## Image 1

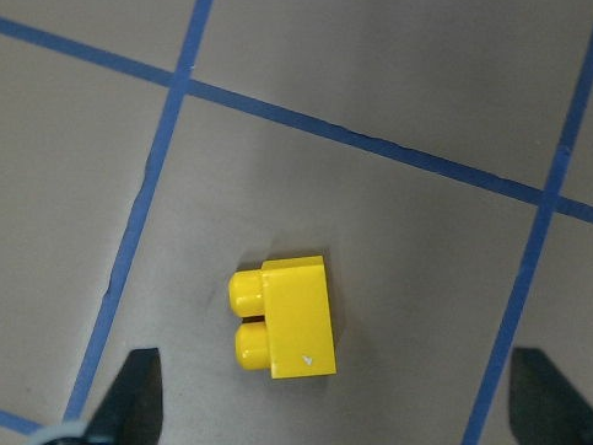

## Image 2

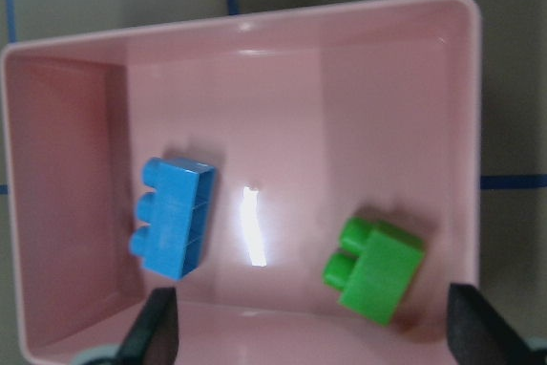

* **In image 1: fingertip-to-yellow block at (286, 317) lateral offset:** Left: 19 mm
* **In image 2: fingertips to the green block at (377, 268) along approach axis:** 155 mm
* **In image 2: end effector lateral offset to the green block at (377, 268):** Right: 60 mm
